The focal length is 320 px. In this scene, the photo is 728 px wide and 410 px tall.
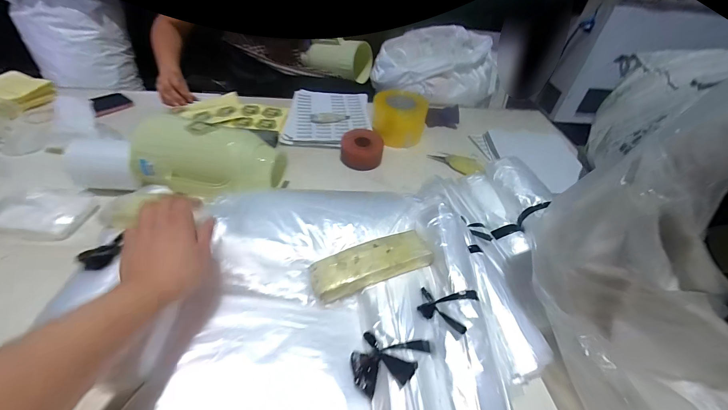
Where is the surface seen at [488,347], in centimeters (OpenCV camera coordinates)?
(14.9, 17.1, 38.1)

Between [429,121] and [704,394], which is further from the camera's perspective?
[429,121]

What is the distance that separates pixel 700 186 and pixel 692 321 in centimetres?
16.5

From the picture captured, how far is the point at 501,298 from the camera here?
0.446 meters

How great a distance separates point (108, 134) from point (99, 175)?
13.6cm

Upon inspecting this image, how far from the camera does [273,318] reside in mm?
427

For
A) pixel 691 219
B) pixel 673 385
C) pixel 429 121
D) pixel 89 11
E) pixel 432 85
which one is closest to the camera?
pixel 691 219

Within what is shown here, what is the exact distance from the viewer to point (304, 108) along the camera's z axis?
89.2cm

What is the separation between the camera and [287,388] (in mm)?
364

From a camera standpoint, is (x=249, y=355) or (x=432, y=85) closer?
(x=249, y=355)

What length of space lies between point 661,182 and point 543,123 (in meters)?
0.799

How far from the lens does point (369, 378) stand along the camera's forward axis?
374mm

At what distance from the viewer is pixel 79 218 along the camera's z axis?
1.794ft

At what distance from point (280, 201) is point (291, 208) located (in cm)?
2.9

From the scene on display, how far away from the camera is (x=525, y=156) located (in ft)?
3.514

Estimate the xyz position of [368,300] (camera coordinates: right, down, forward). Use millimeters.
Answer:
(6, 130, 433)

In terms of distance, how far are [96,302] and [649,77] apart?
4.093 ft

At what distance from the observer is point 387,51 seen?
1.063m

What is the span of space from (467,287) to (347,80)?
944mm

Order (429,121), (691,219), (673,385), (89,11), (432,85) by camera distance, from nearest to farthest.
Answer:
(691,219) < (673,385) < (429,121) < (432,85) < (89,11)

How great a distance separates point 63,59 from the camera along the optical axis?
5.180 feet

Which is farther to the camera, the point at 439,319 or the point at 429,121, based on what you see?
the point at 429,121

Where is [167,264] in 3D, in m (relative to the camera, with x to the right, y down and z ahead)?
(-0.201, 0.061, 0.325)
